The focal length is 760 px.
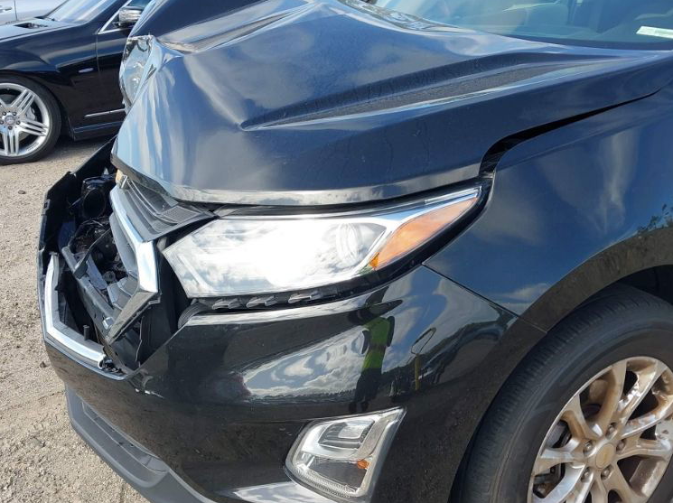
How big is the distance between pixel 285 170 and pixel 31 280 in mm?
2869

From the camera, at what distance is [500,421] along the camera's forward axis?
1616mm

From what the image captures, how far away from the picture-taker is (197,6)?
9.23ft

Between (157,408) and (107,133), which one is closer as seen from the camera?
(157,408)

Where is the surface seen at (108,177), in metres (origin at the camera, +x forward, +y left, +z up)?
(2.65, 0.78, 0.25)

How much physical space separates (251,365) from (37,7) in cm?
998

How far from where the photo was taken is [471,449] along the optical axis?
1.65 meters

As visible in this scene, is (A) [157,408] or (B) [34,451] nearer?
(A) [157,408]

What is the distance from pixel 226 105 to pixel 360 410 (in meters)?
0.76

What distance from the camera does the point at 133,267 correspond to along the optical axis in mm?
1849

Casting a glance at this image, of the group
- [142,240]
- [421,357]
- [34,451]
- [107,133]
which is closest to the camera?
[421,357]

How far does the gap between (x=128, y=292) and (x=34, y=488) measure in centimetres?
104

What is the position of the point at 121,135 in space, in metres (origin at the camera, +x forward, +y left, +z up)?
(2.15, 0.60, 0.32)

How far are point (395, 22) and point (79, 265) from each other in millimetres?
1169

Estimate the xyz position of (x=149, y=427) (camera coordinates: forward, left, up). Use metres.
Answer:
(1.67, 0.41, -0.39)

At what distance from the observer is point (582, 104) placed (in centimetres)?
163

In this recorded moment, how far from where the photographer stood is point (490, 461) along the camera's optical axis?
1.63 metres

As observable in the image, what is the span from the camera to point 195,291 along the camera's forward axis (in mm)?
1571

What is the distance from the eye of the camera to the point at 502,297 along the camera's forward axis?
4.93 feet

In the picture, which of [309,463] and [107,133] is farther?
[107,133]

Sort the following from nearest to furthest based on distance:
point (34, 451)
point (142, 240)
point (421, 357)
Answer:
1. point (421, 357)
2. point (142, 240)
3. point (34, 451)

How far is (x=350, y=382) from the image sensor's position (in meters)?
1.46

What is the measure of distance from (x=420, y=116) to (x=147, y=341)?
2.44ft
